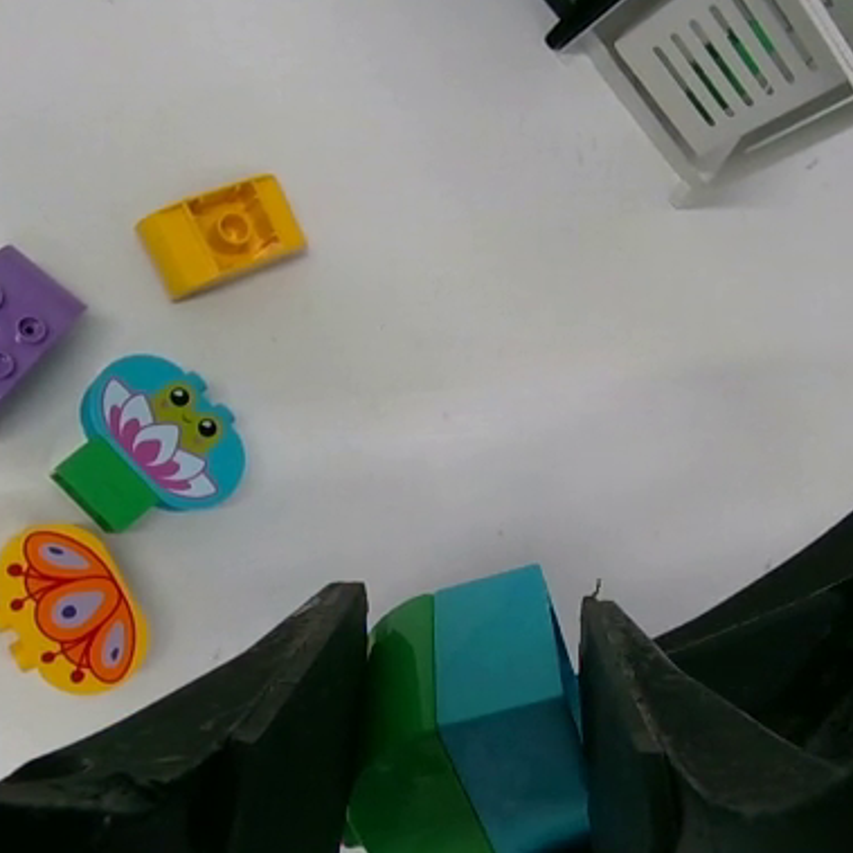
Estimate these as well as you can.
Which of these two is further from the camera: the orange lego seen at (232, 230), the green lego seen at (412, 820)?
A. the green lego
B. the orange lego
B
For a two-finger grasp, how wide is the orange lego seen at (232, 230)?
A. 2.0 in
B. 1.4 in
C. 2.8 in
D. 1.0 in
B
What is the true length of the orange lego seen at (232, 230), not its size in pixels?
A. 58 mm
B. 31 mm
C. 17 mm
A
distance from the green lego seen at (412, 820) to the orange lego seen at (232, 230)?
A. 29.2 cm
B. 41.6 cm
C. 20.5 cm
A
